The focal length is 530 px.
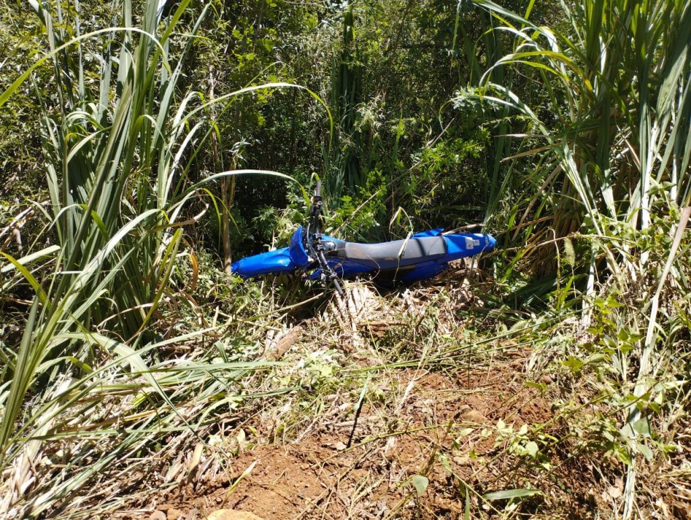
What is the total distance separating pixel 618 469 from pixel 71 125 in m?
2.22

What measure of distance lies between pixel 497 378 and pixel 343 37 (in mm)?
2413

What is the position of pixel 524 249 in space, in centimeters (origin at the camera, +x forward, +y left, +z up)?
(262, -89, 5)

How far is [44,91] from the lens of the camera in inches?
92.6

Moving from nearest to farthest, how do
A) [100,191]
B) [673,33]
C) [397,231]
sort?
[100,191] → [673,33] → [397,231]

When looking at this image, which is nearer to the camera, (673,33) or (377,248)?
(673,33)

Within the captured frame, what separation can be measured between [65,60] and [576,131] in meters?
2.20

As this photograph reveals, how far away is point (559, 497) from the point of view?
1571 mm

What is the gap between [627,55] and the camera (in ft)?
7.49

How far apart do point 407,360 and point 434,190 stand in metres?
1.32

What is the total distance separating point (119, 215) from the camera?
6.79 feet

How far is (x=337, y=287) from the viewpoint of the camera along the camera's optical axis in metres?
2.58

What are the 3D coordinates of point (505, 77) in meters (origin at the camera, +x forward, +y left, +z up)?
(3.35, -1.01, 1.16)

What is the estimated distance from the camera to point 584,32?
2.54 metres

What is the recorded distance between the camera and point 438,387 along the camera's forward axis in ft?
6.92

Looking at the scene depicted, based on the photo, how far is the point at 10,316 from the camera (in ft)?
8.26

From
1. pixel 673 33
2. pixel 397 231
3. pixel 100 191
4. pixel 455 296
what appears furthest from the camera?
pixel 397 231

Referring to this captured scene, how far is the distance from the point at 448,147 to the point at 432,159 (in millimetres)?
128

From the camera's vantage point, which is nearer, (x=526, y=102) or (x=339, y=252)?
(x=339, y=252)

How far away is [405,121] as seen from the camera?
10.9 ft

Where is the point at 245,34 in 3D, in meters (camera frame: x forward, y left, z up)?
(2.98, 0.56, 1.27)

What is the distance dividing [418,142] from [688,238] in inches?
72.4

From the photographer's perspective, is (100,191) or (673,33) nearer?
(100,191)
